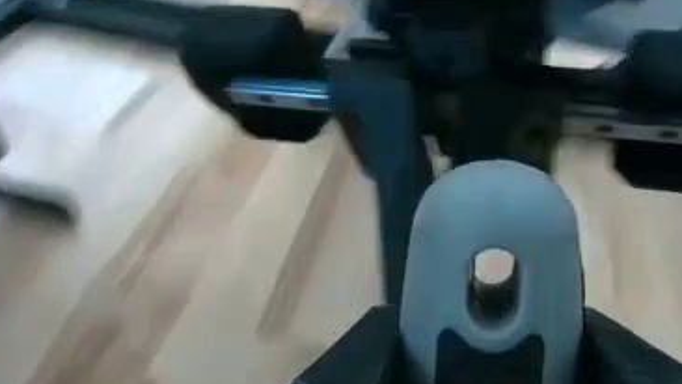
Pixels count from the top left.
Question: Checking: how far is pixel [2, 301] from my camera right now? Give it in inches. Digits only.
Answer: 14.6

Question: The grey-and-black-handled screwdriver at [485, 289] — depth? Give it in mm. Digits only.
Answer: 87

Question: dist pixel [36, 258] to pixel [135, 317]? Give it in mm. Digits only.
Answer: 80

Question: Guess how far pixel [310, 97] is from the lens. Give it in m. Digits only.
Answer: 0.214

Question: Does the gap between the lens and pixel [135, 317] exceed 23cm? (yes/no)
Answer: Yes

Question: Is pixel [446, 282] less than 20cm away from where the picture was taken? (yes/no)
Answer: Yes

